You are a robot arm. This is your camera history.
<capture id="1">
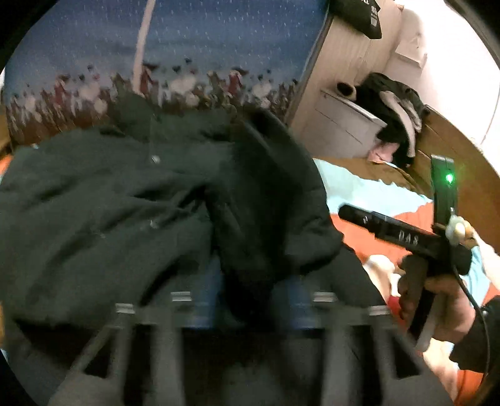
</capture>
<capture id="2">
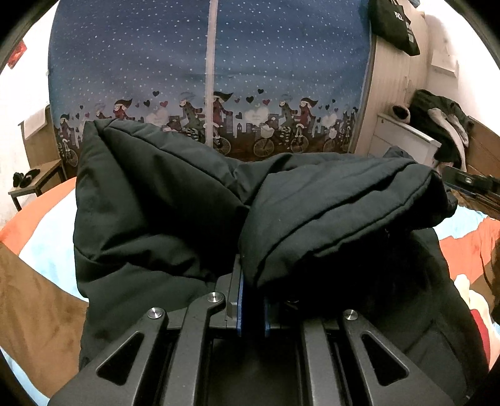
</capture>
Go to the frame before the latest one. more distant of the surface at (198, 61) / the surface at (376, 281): the surface at (198, 61)
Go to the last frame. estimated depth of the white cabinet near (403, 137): 714mm
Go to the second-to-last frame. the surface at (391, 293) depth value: 267mm
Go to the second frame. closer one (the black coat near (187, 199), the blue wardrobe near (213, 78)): the black coat
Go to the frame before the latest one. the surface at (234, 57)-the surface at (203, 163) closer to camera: the surface at (203, 163)
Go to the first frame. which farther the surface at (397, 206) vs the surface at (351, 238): the surface at (397, 206)
